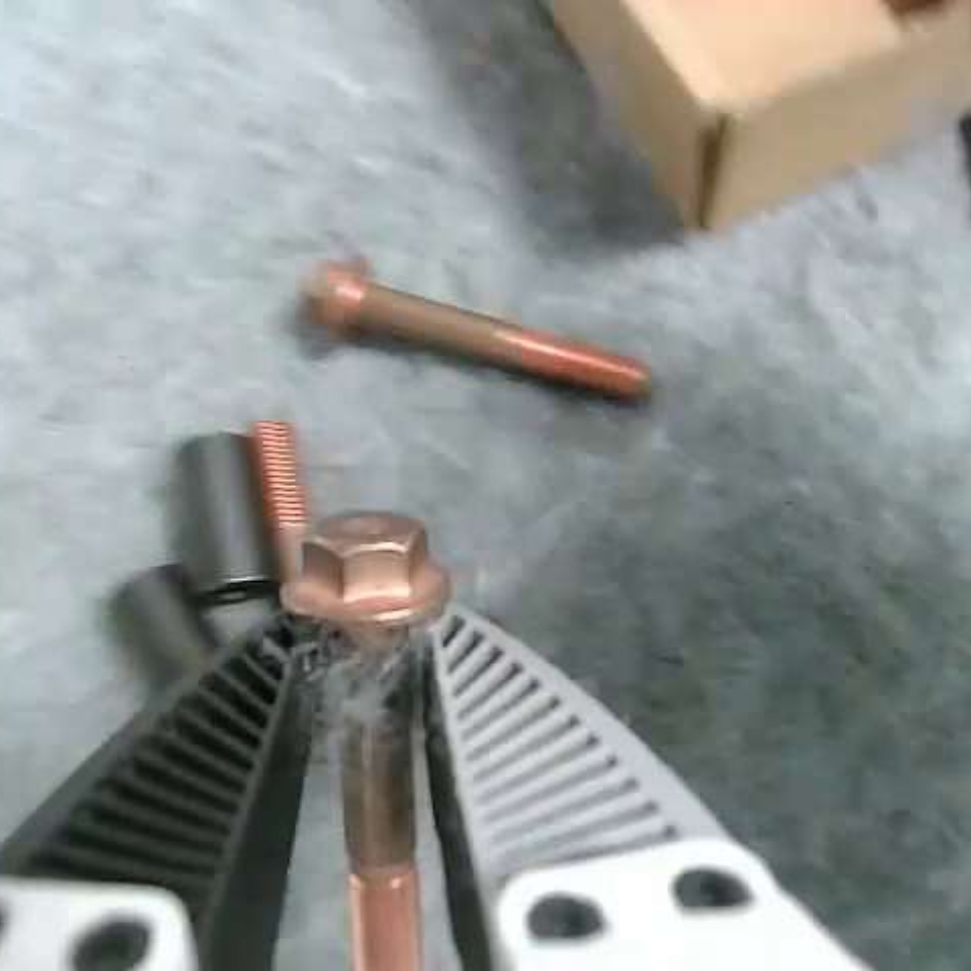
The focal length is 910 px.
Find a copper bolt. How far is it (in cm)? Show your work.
Location: (348, 302)
Opposite edges: (307, 282), (626, 398)
Size in pixels = √((626 − 307)² + (398 − 282)²) = 339 px
Actual size ≈ 7.2 cm
Depth = focal length × actual size ÷ size in pixels = 910 × 7.2 ÷ 339 = 19.3 cm
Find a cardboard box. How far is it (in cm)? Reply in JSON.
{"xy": [749, 100], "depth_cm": 15.6}
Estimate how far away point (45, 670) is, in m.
0.203
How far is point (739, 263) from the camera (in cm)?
19.1
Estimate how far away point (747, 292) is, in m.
0.189
